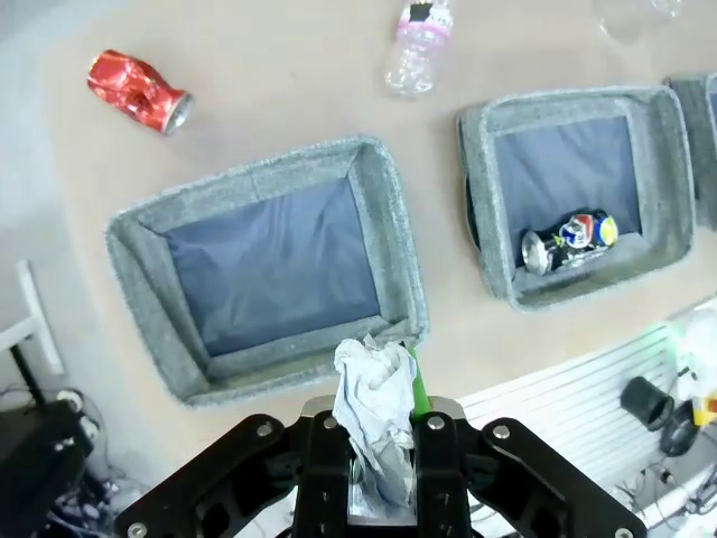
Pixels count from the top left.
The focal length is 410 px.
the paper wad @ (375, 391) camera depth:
11.0 cm
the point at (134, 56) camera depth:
37.0 cm
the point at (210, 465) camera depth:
9.1 cm
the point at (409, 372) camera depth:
12.1 cm
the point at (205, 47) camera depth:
37.8 cm
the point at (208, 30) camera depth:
37.4 cm
